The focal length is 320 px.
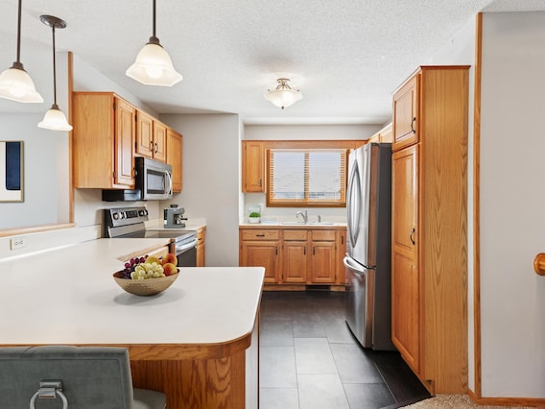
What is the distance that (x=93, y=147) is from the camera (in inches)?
107

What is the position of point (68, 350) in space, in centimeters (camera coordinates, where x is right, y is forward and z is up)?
(-46, 76, -33)

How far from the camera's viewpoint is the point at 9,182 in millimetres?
4433

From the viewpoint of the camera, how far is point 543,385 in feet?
6.27

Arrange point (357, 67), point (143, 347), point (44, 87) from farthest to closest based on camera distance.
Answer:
1. point (44, 87)
2. point (357, 67)
3. point (143, 347)

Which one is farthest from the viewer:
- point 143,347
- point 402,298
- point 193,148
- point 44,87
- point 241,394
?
point 193,148

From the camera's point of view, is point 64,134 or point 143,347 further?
point 64,134

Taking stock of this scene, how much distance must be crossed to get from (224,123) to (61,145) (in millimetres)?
2156

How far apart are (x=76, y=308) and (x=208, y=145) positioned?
11.5 feet

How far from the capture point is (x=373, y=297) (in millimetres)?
2660

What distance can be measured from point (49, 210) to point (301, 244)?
345 cm

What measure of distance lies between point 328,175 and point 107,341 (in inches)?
173

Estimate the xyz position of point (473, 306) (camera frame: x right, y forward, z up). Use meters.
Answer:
(1.25, 1.96, -0.63)

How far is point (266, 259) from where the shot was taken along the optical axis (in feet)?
14.6

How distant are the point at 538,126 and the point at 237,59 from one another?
2.21m

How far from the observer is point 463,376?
2.02 metres

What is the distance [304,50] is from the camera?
101 inches

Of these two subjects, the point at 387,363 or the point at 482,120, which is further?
the point at 387,363

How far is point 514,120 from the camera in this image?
1.93 m

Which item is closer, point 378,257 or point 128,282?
point 128,282

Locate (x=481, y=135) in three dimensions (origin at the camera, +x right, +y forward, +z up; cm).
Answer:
(128, 194, 42)

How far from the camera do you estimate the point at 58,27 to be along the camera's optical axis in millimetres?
2262

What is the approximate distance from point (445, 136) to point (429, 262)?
0.81 metres
